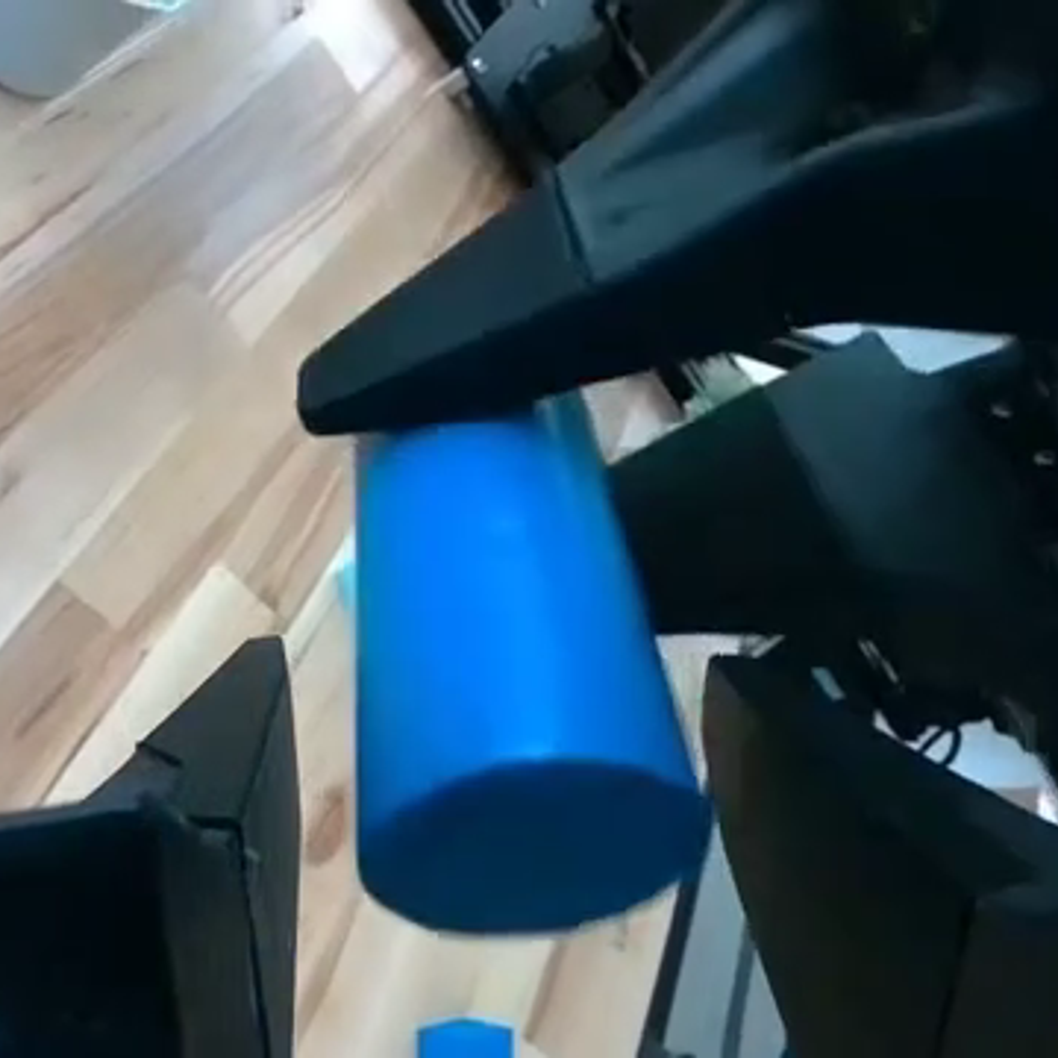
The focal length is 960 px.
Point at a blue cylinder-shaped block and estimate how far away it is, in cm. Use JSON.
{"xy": [527, 789], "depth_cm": 7.4}
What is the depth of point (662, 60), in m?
0.510
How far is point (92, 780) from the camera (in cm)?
33.4
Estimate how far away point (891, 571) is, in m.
0.113
